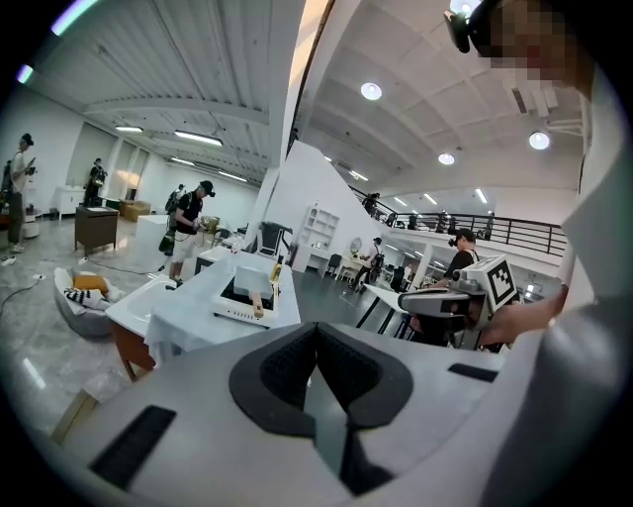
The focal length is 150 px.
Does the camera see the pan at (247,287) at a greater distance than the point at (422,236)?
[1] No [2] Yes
1
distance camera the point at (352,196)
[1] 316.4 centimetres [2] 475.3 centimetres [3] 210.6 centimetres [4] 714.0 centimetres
2
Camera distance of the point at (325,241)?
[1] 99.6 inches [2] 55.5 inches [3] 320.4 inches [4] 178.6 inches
4
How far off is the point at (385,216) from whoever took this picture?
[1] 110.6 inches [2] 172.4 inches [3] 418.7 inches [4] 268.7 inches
4
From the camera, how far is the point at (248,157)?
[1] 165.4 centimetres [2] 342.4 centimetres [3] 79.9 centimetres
2
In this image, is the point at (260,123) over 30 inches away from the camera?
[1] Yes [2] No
1
